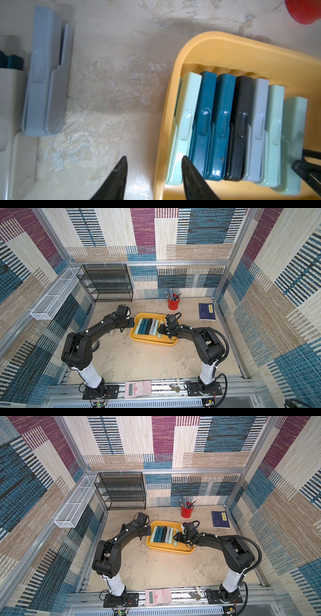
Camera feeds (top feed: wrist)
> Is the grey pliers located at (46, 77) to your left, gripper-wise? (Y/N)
Y
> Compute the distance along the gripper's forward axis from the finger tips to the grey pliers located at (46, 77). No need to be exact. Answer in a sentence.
Only counting the approach direction, the grey pliers located at (46, 77) is forward of the fingertip plane by 0.06 m.
